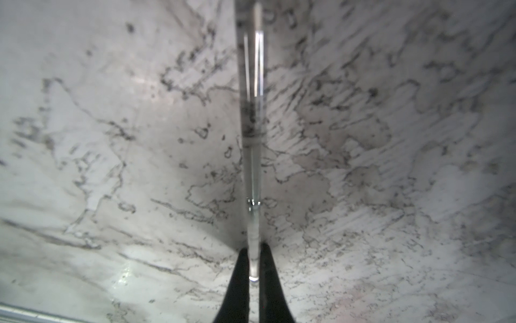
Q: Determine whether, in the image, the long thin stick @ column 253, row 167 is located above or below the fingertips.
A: above
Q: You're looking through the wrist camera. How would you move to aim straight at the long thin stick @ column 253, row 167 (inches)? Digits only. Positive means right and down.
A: (0, -2)
